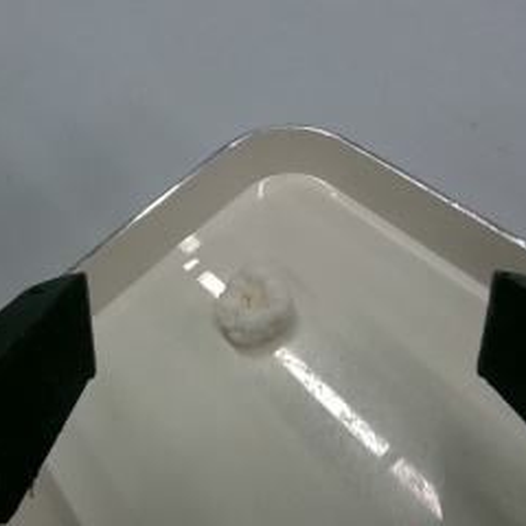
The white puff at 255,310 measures 2 centimetres across.
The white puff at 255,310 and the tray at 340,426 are 4 centimetres apart.
